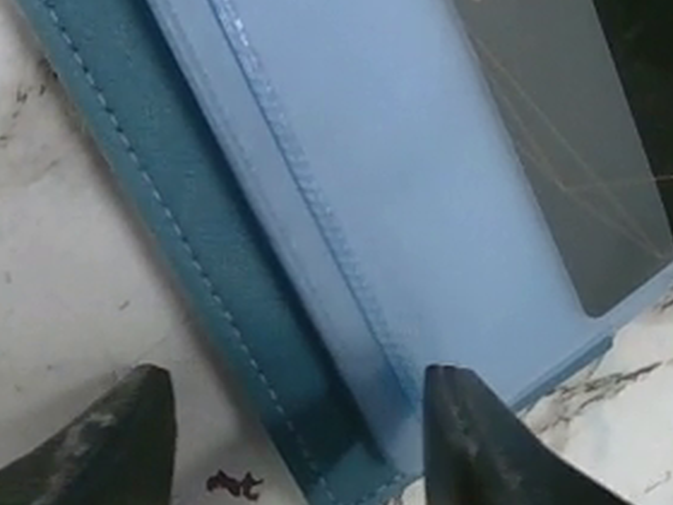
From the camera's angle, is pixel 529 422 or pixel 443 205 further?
pixel 529 422

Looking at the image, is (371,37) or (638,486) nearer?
(371,37)

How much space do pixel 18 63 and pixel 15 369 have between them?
4.2 centimetres

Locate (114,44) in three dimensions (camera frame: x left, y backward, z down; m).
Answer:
(0.028, -0.134, -0.027)

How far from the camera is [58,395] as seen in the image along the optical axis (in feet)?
0.486

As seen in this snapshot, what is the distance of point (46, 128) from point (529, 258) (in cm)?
7.4

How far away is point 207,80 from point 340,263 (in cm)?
3.2

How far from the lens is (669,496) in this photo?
203 millimetres

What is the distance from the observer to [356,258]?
150 mm

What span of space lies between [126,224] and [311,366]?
3.5 cm

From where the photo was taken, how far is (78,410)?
15.0 cm

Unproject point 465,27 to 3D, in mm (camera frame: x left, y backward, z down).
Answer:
(-18, -147, -32)

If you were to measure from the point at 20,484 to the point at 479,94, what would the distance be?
0.085 m

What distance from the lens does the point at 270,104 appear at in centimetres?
13.9

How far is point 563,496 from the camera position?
0.310 ft

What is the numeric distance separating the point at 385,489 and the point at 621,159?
0.210 feet

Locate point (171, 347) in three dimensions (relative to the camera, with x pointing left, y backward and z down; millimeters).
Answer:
(24, -153, 14)

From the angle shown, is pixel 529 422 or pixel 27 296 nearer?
pixel 27 296

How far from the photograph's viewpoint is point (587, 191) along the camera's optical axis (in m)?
0.161

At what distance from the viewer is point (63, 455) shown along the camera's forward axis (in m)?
0.106

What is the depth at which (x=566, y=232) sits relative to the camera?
0.161 meters
